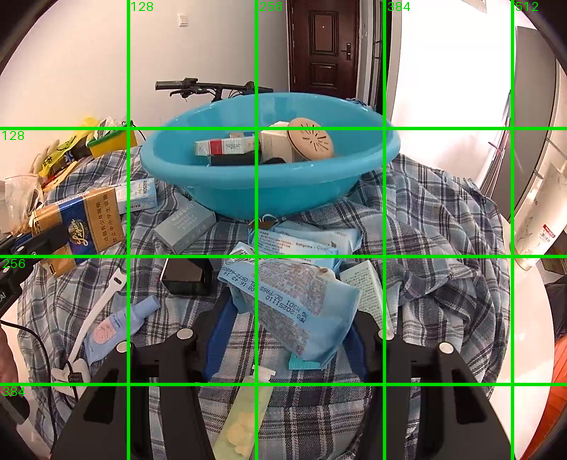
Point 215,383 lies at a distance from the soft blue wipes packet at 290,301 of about 11 centimeters.
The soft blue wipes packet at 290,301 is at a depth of 9 centimeters.
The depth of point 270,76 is 235 centimeters.
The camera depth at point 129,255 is 22 centimeters.
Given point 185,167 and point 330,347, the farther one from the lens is point 185,167.
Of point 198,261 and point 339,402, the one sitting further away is point 198,261.
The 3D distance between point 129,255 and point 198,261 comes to 12 centimeters.
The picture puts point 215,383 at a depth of 14 centimeters.
